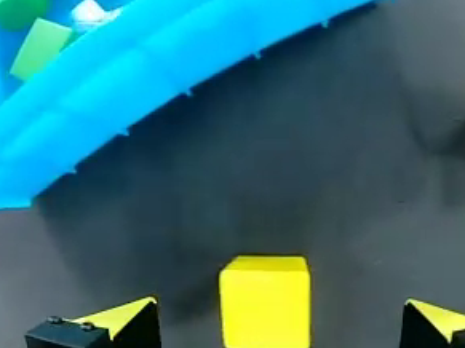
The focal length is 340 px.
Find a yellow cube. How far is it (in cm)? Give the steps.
Location: (266, 288)
Edges: (221, 304), (309, 304)
Size in pixels = 309 - 221 = 88 px
Real size ≈ 3.0 cm
Depth = focal length × real size / size in pixels = 340 × 3.0 / 88 = 11.6 cm
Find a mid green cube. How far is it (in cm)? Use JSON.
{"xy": [48, 39], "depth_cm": 11.4}
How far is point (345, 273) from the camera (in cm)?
14.0
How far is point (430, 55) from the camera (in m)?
0.144
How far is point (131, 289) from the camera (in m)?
0.142
